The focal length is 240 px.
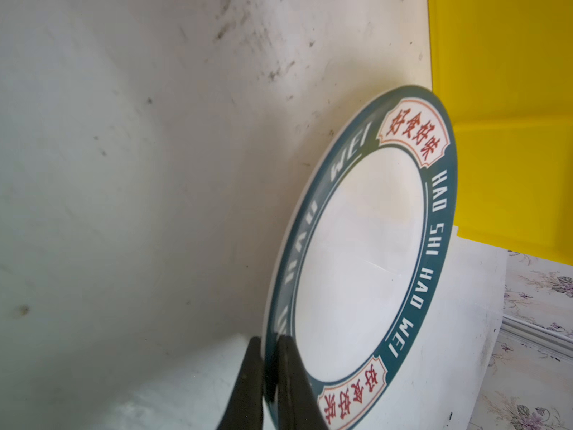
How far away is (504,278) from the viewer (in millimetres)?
615

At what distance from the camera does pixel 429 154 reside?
152mm

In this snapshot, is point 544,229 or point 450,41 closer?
point 450,41

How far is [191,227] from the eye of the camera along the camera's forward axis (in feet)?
0.249

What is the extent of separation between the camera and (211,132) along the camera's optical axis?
75 millimetres

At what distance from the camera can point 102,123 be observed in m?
0.055

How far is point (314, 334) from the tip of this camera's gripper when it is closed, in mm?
37

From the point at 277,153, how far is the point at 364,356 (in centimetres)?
14.3

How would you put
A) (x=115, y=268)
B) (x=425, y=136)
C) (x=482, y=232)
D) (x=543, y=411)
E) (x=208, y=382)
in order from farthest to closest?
(x=543, y=411) → (x=482, y=232) → (x=425, y=136) → (x=208, y=382) → (x=115, y=268)

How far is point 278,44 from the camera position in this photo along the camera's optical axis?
87 mm

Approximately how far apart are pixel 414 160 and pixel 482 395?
0.897 m

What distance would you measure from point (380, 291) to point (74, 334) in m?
0.158

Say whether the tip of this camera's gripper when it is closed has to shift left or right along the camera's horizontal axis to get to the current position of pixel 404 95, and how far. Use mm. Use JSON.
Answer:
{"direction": "right", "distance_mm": 60}

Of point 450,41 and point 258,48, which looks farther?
point 450,41

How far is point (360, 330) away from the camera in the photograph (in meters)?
0.156

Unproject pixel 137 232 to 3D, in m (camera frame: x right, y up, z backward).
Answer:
(-0.042, -0.004, -0.065)

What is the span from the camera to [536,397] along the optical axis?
680mm

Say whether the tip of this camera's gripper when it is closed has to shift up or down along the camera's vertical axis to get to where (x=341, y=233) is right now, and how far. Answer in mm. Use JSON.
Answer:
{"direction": "up", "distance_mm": 41}

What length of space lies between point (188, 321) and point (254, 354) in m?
0.025

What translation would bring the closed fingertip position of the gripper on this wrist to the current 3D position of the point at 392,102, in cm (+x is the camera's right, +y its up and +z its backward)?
(5.3, 9.6, -1.5)

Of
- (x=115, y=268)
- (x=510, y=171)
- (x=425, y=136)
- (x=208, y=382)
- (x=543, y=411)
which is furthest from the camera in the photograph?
(x=543, y=411)

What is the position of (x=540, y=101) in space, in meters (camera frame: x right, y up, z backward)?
(0.143, 0.060, -0.144)

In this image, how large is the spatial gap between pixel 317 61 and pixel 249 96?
39 millimetres

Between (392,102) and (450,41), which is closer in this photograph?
(392,102)

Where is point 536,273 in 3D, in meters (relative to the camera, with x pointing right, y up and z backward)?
(0.610, -0.135, -0.630)

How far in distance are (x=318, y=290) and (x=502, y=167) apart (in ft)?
0.521

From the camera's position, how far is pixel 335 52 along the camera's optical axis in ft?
0.352
